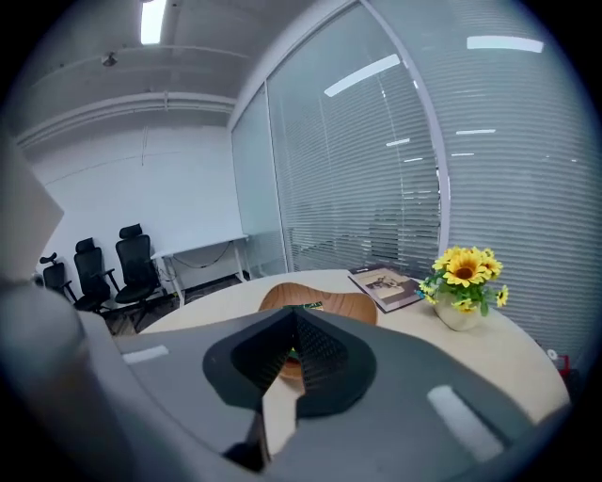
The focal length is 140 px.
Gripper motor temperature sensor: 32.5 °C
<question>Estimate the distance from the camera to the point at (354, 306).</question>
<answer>27.8 centimeters</answer>
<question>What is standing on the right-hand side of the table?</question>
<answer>It is a pale pot of yellow sunflower-like flowers.</answer>
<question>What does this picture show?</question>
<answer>It shows a wide-angle view from a gripper-mounted camera of a round table in an office-like room with glass partitions.</answer>
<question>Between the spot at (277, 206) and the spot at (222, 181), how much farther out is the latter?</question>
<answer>64.8 centimeters</answer>
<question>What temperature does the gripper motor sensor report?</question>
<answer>32.5 °C</answer>
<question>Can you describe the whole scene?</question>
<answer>A gripper is held over a light-coloured round table that has a wooden item, a book and a pot of yellow flowers on it. Behind the table are a white wall with black office chairs and a white desk, and tall glass partitions with blinds. Bright strip lights shine from the ceiling and reflect in the glass.</answer>
